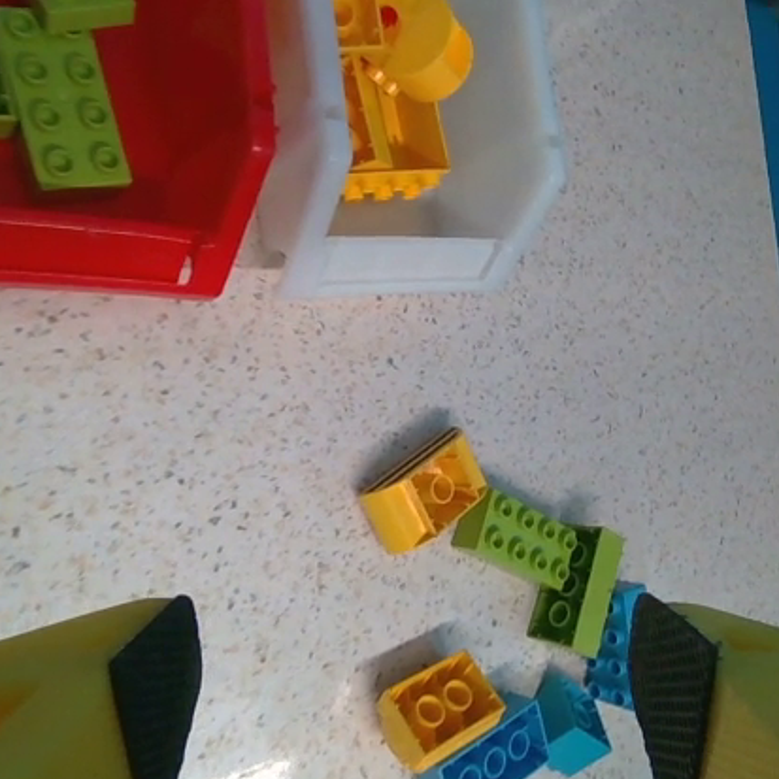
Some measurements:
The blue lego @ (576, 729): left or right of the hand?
Right.
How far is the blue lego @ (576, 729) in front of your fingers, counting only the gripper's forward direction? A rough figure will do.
17 centimetres.
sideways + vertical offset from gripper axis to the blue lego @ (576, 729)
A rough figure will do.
Right 8 centimetres; down 25 centimetres.
